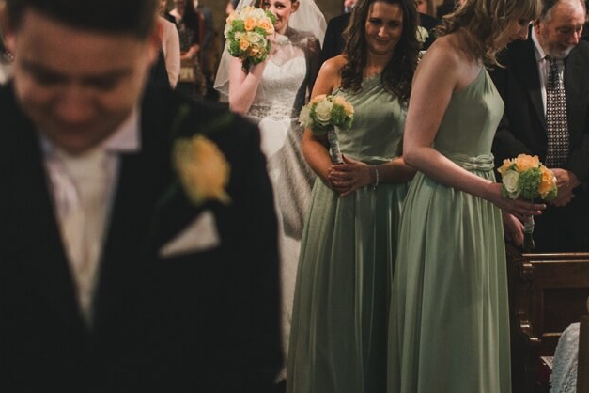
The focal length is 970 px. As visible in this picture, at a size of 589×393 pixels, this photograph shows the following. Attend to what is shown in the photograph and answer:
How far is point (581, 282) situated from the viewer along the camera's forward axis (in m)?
3.67

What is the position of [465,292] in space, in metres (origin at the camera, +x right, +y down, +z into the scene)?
(0.55, 0.31, 3.10)

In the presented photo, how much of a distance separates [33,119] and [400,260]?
218cm

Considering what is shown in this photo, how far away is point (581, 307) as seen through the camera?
374 centimetres

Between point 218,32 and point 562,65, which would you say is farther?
point 218,32

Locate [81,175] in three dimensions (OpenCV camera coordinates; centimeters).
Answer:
(-28, -3, 128)

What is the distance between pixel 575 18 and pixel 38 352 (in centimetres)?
283

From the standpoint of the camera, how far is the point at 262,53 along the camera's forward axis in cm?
440

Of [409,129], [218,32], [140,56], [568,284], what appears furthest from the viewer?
[218,32]

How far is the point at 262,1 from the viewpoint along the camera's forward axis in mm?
4700

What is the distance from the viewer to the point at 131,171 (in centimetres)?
129

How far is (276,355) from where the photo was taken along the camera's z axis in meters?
1.36

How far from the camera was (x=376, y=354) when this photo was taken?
3.69 m

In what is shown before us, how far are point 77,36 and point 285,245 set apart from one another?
12.0 feet

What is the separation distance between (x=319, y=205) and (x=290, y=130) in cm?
109

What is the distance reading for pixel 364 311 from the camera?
3661 mm

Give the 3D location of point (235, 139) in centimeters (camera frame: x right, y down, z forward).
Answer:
(-8, -8, 136)

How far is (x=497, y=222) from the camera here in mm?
3178

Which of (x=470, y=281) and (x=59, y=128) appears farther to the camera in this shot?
(x=470, y=281)

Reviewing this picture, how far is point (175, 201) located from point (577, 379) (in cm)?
197

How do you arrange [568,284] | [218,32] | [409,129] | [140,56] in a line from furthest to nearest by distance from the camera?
[218,32] > [568,284] > [409,129] > [140,56]

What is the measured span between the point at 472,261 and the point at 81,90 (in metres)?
2.10

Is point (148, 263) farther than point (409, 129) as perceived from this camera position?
No
